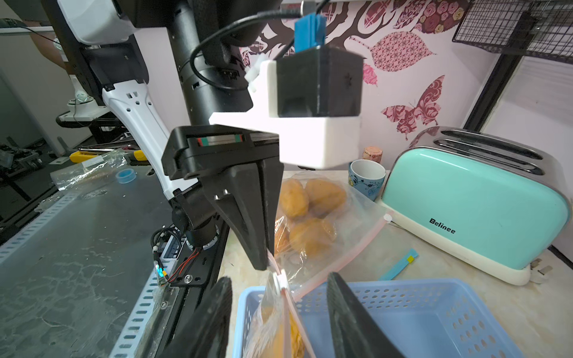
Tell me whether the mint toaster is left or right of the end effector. right
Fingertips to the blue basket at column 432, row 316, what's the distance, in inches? 15 inches
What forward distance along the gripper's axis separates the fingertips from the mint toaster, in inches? 9 inches
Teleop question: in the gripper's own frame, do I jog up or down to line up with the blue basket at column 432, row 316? down
